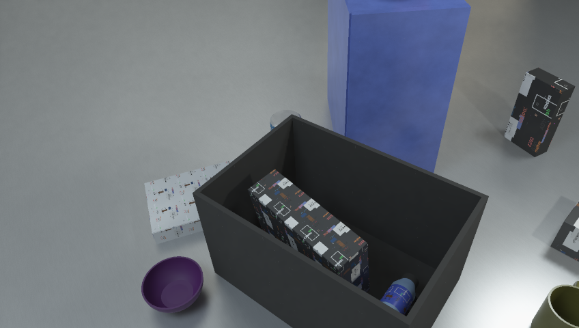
[request] Work out how far pixel (189, 301) is from the camera's viewpoint.
1: 157 centimetres
2: 18 centimetres
3: 37 centimetres
4: 77 centimetres
[reply] 4
[request] Can you measure the box at (310, 228) to the bowl at (173, 284)?
1: 32 centimetres
2: 47 centimetres
3: 69 centimetres
4: 102 centimetres
[reply] 1
[request] What's the depth of the box at (310, 228) in this frame?
1: 69 centimetres
2: 17 centimetres
3: 34 centimetres
[reply] 1
[request] How far into the scene is the bowl at (173, 284), counting from the camera?
1: 58 centimetres
2: 84 centimetres
3: 40 centimetres
[reply] 2
[request] Of the two, pixel (440, 308) and pixel (391, 234), which one is farther back?
1: pixel (440, 308)
2: pixel (391, 234)
[reply] 2
[request] So which is further, pixel (400, 186) or pixel (364, 139)?
1: pixel (364, 139)
2: pixel (400, 186)
[reply] 1
[request] What is the distance between the camera and pixel (96, 90)?
1: 232 centimetres
2: 389 centimetres
3: 138 centimetres
4: 653 centimetres
[reply] 3
